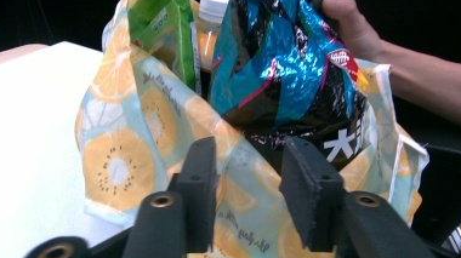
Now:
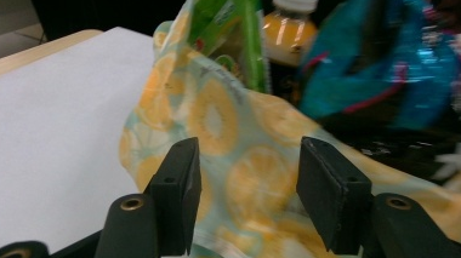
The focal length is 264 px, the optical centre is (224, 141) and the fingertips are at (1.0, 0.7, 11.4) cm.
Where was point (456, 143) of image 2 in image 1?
[338, 130]
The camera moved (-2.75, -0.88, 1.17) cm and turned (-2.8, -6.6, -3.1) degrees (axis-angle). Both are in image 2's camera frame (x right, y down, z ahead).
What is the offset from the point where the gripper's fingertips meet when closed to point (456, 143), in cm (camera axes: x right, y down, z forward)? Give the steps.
In image 1: (338, 130)
Lens distortion: small
Without the rotation = (338, 130) rotated by (2.8, 6.6, 3.1) degrees = (377, 123)
Disparity in x = 377 - 456 = -79 px
Pixels from centre = 377 - 224 = 153 px
Depth = (focal length * move right - pixels from centre * move ahead) / disparity = (264 * (-2.75) - 153 * 1.17) / (-79) = (-726 - 179.01) / (-79) = -905.01 / (-79) = 11.5 cm
Right of the camera = (x - centre x) * depth / focal length = (456 - 224) * 11.5 / 264 = 10.1 cm
Down from the camera = (y - centre y) * depth / focal length = (143 - 141) * 11.5 / 264 = 0.1 cm
From the fingertips = (right, down, depth) - fingertips = (10.1, 0.1, 11.5) - (1.0, 0.7, 11.4) = (9.1, -0.6, 0.1) cm
Would the fingertips close on that exact spot? no
